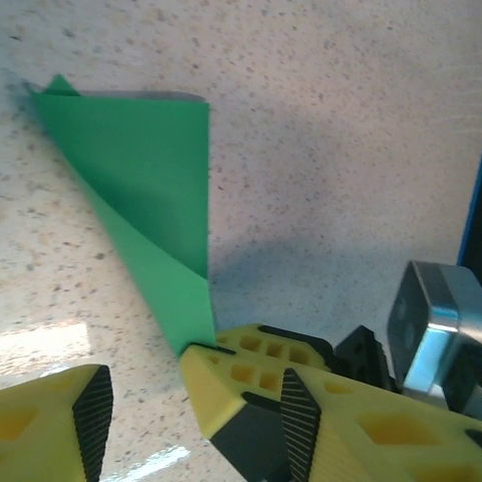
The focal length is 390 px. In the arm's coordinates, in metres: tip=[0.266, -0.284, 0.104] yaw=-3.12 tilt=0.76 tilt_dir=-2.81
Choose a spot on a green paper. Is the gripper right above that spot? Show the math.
Green paper: pixel (137, 151)
Going straight down, the gripper lands at: (44, 280)
Error right in the image: about 0.044 m
Error up in the image: about 0.052 m
Image right, in the arm's axes = (cos(yaw), sin(yaw)) = (cos(-3.12), sin(-3.12)) = (-1.000, -0.022)
Image up, in the arm's axes = (-sin(yaw), cos(yaw)) = (0.022, -1.000)
Move = error right * image right + error up * image up = 0.044 * (-1.000, -0.022) + 0.052 * (0.022, -1.000) = (-0.043, -0.053) m
Target = tip + move = (0.266, -0.284) + (-0.043, -0.053) = (0.223, -0.337) m
Distance to move = sqrt((-0.043)^2 + (-0.053)^2) = 0.068 m
Lined up (within 0.02 m)? 0.068 >= 0.02, so no
